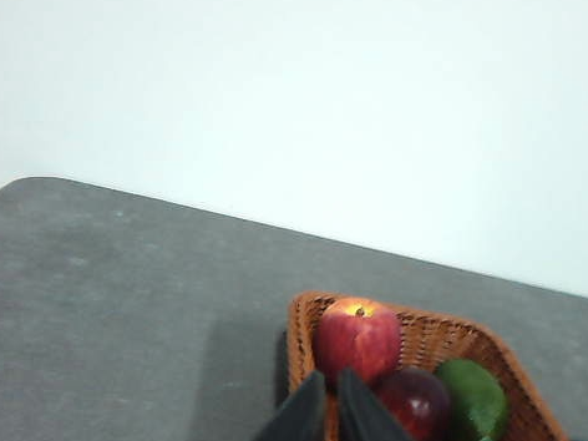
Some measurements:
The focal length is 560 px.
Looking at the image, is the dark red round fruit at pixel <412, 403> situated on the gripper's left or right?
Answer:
Right
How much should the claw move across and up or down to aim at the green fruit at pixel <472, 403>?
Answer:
Right by 10.2 centimeters, down by 17.8 centimeters
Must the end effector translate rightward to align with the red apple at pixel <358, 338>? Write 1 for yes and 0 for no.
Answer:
1
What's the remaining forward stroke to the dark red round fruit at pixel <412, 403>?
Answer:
21.6 centimeters
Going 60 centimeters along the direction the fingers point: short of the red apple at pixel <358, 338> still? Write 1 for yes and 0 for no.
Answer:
0
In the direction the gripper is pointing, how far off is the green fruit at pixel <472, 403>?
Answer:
24.4 centimeters
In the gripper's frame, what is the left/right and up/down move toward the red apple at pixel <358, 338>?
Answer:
Right by 1.9 centimeters, down by 14.1 centimeters
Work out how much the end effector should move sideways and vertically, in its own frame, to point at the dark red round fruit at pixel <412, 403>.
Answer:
Right by 5.3 centimeters, down by 15.8 centimeters
